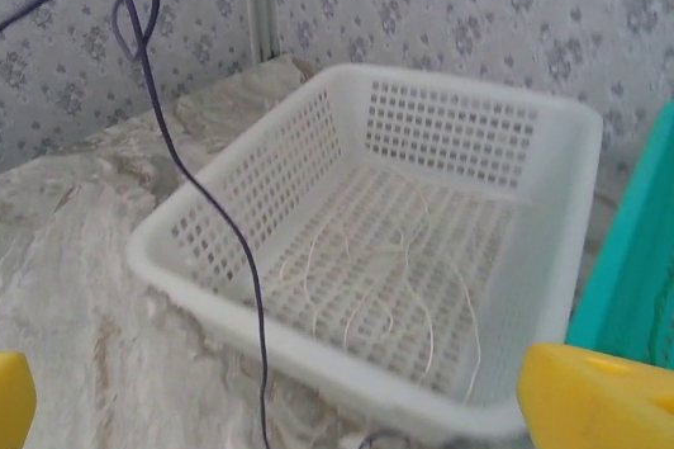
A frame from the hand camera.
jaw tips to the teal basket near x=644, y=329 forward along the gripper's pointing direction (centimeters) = 21
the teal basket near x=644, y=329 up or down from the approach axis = down
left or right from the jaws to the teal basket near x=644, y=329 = right
